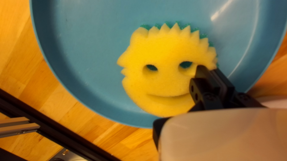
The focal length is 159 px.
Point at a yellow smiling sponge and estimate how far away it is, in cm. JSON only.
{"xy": [167, 80], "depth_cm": 16.1}
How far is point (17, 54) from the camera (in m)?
0.21
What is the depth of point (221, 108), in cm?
9.9
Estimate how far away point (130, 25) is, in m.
0.18
